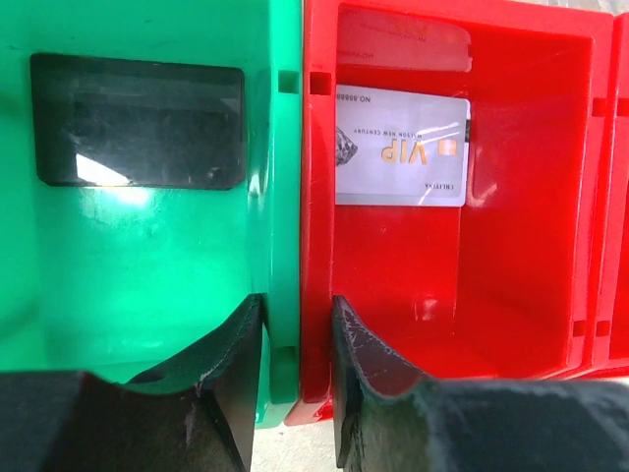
If this picture were projected onto a screen, which side would the green bin at x=147, y=256 be on for the audience in front: left or right? -> left
Turn this picture upside down. Is the dark card at x=138, y=120 then on the left or right of the pale VIP card at x=401, y=146? -> right
If I nudge the dark card at x=138, y=120 closer to the pale VIP card at x=401, y=146, which way does it travel in the photo, right or left? -> right
